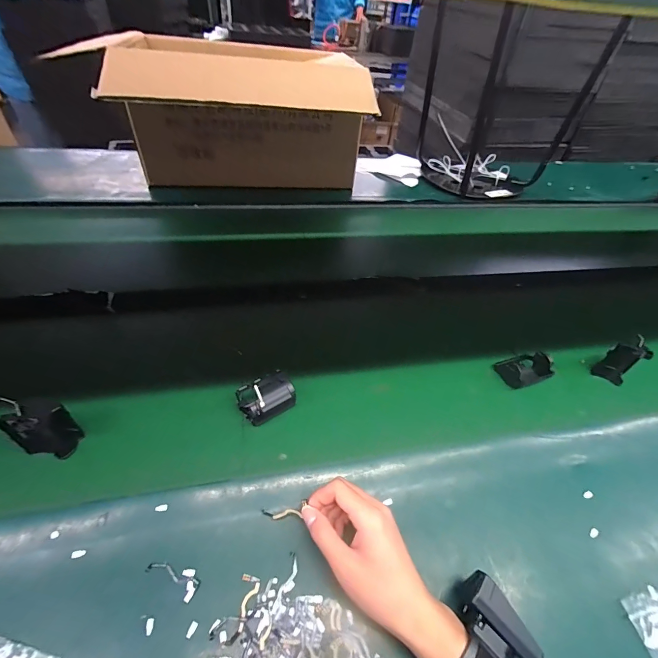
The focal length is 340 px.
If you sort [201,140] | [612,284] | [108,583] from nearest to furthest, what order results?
[108,583] < [201,140] < [612,284]

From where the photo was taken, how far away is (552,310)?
3.055 feet

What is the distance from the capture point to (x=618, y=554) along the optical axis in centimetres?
36.4

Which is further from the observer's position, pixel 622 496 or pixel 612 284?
pixel 612 284

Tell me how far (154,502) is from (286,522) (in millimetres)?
140

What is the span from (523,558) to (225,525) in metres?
0.316

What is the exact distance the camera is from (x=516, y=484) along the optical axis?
0.395 m

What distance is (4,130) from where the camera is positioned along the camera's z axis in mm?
1442

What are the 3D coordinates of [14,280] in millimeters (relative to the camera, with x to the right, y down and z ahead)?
(-680, -105, 727)

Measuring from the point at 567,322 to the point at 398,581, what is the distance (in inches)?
35.42

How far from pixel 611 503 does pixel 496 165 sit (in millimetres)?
934

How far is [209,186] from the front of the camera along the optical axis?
81.6 cm

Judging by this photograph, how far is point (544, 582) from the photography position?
34.6 cm

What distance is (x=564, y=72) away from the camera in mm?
1042

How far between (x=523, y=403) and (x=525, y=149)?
1.111 m

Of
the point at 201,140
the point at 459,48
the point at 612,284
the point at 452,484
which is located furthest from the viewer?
the point at 459,48

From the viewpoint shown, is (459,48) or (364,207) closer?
(364,207)

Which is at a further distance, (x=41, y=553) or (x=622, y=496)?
(x=622, y=496)

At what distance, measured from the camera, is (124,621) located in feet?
0.964

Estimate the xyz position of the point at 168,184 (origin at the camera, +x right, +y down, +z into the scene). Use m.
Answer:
(-0.374, -0.339, 0.785)

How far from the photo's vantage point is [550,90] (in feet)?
3.354

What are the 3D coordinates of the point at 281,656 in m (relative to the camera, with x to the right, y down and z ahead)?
(-0.041, 0.278, 0.286)

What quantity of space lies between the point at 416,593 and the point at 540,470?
0.752 feet
